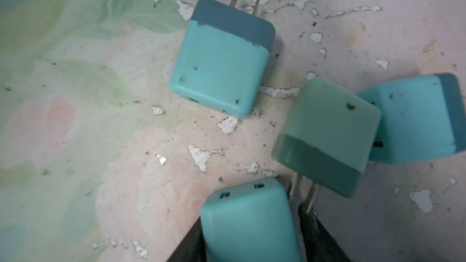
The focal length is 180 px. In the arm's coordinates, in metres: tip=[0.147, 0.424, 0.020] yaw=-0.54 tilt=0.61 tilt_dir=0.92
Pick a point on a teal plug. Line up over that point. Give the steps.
Teal plug: pixel (251, 237)
Going straight down, the gripper lands at: (253, 220)
Offset right in the image ≈ -0.002 m
Offset up in the image ≈ 0.000 m
Image right, in the arm's axes = (cos(yaw), sin(yaw)) = (cos(-0.54), sin(-0.54)) = (0.858, -0.514)
Image up, in the arm's axes = (-sin(yaw), cos(yaw)) = (0.514, 0.858)
Move = offset right × image right + offset up × image up = -0.002 × (0.858, -0.514) + 0.000 × (0.514, 0.858) = (-0.002, 0.001) m
Goal = tip + move = (0.147, 0.424) + (-0.002, 0.001) = (0.145, 0.425) m
Distance to move = √((-0.002)² + 0.001²) = 0.002 m
Lined up before the move (within 0.02 m)? 0.002 < 0.02, so yes
